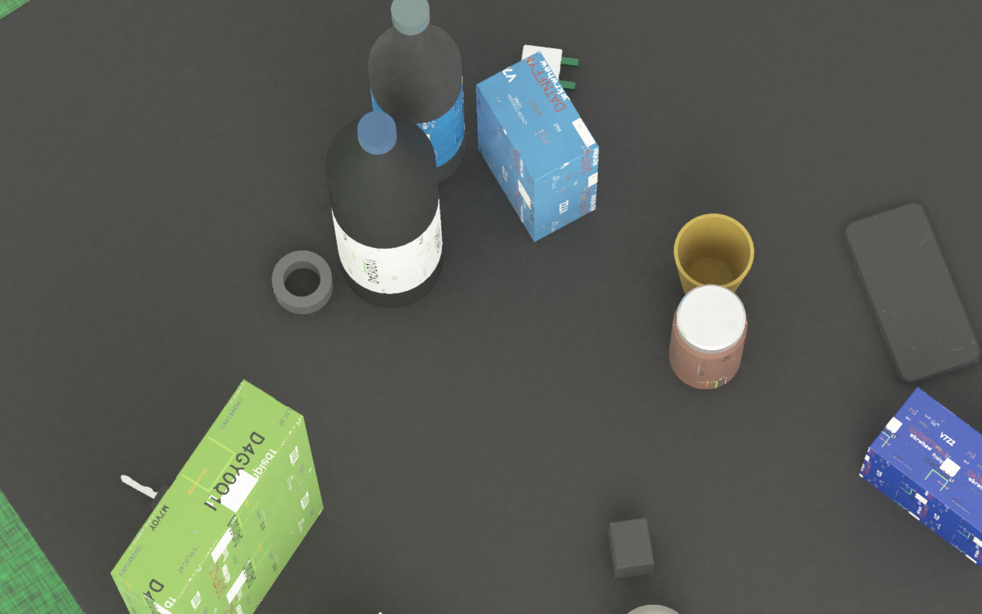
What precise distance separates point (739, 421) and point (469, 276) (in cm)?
26.2

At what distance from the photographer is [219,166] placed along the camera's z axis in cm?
297.9

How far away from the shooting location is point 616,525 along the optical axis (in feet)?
9.31

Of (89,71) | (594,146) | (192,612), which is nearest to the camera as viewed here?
(192,612)

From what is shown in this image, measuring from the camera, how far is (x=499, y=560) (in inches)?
112.93

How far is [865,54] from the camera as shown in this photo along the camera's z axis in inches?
118.32

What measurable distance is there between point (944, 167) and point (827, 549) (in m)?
0.36

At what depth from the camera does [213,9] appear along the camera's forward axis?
9.924 ft

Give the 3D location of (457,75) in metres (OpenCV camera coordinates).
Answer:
(-0.027, -0.188, 2.800)

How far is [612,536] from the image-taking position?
2837mm

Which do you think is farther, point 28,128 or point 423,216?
point 28,128

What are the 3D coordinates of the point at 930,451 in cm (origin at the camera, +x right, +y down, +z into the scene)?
(35.8, 11.8, 280.3)

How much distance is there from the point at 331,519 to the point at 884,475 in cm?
46.2

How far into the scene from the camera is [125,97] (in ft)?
9.84

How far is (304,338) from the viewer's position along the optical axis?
2930 millimetres

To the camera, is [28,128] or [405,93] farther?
[28,128]

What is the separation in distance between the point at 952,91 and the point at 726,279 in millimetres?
264
